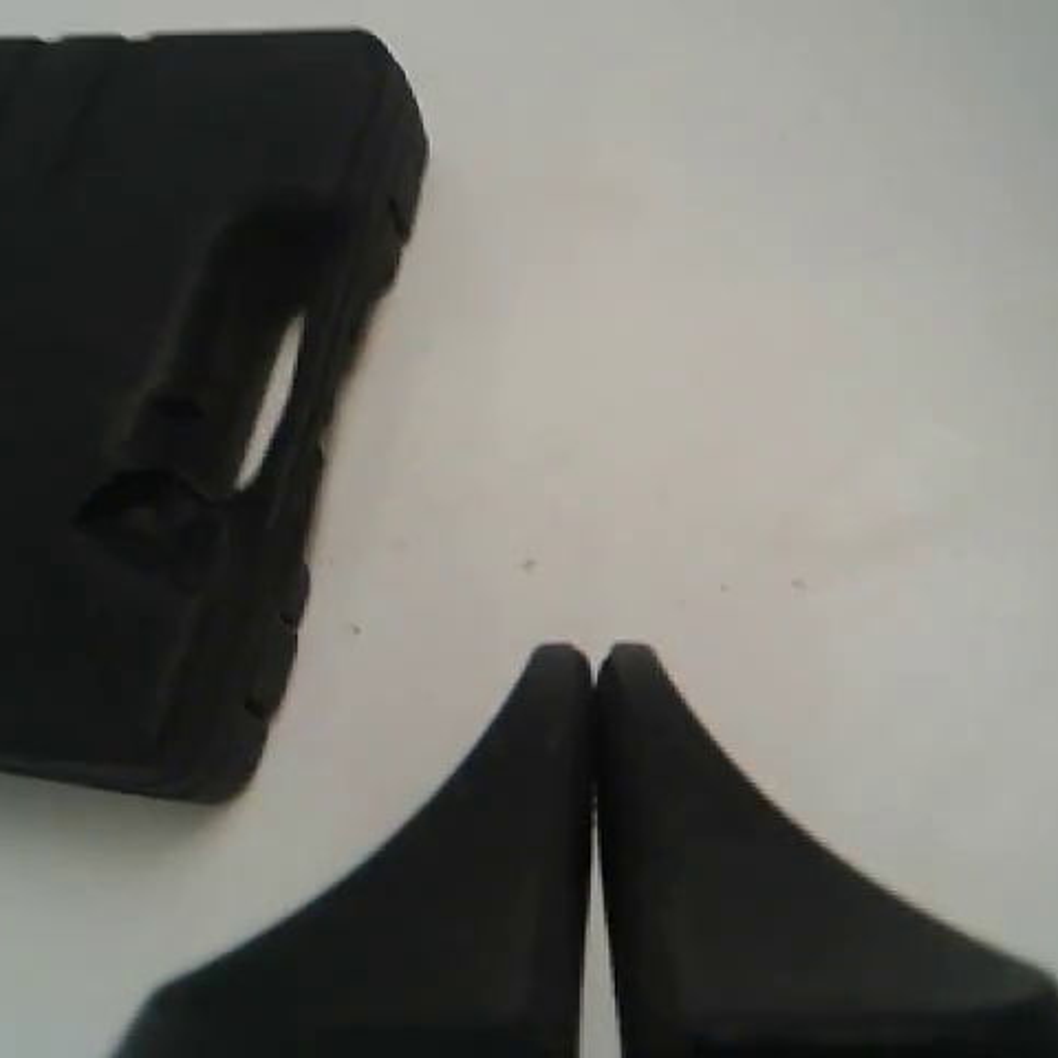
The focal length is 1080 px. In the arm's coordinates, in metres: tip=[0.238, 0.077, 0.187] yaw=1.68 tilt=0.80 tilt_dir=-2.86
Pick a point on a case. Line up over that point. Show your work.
Case: pixel (84, 397)
Going straight down, the gripper lands at: (691, 910)
Gap right in the image: about -0.182 m
Gap up in the image: about 0.149 m
Image right, in the arm's axes = (cos(yaw), sin(yaw)) = (cos(1.68), sin(1.68)) = (-0.109, 0.994)
Image up, in the arm's axes = (-sin(yaw), cos(yaw)) = (-0.994, -0.109)
Move = gap right * image right + gap up * image up = -0.182 * (-0.109, 0.994) + 0.149 * (-0.994, -0.109) = (-0.128, -0.197) m
New position = tip + move = (0.238, 0.077) + (-0.128, -0.197) = (0.110, -0.120) m
Distance to move = sqrt((-0.128)^2 + (-0.197)^2) = 0.235 m
Lined up to begin with (within 0.02 m)? 0.235 >= 0.02, so no
